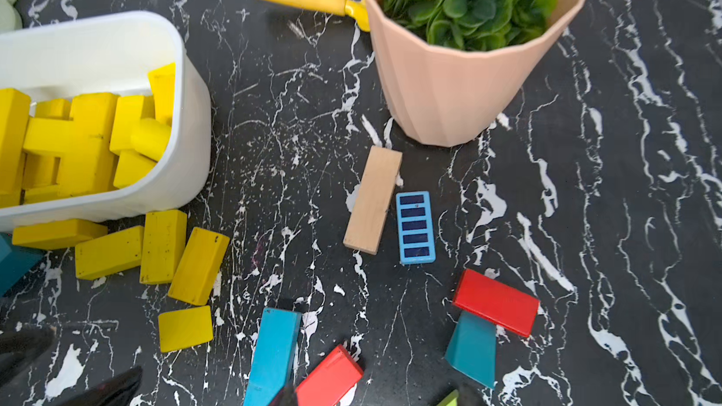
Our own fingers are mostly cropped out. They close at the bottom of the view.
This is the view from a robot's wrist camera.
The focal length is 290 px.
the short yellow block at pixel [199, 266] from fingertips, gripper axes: 6.2 inches to the left / 2.0 inches down / 6.0 inches forward
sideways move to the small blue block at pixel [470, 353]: 2.6 inches to the right
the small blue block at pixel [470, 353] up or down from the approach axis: down
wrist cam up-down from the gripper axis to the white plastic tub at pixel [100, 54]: 4.1 inches up
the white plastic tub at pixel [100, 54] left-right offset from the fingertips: 10.6 inches to the left
